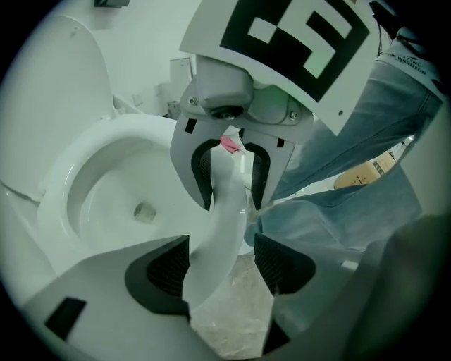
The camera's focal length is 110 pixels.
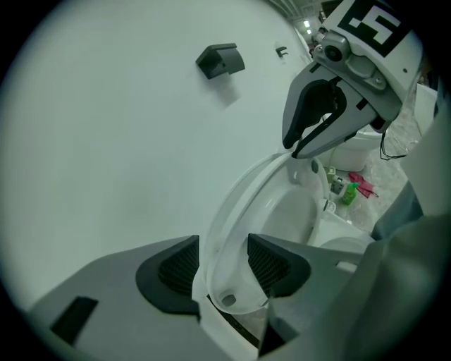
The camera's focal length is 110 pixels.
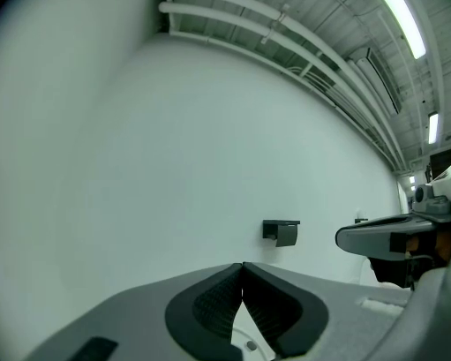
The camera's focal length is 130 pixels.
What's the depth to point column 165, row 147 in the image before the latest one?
31.9 centimeters
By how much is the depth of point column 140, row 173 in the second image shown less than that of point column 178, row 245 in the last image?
27.6 centimeters
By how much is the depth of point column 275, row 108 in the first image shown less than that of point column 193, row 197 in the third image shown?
56.2 centimeters
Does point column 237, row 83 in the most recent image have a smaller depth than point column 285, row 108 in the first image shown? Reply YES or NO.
NO
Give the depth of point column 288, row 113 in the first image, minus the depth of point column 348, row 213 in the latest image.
-90.1 centimeters
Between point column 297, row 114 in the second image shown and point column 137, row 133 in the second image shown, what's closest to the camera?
point column 297, row 114 in the second image shown
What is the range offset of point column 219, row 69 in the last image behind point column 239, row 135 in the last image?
13.3 centimeters
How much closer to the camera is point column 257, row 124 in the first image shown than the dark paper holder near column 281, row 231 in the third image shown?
50.5 centimeters
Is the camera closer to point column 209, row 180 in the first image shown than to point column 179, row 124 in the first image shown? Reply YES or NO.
NO
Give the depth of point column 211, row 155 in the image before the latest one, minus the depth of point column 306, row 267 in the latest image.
-25.5 centimeters
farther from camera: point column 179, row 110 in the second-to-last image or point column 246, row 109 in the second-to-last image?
point column 246, row 109 in the second-to-last image
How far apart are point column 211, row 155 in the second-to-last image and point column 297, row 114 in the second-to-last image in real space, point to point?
36.4 centimeters
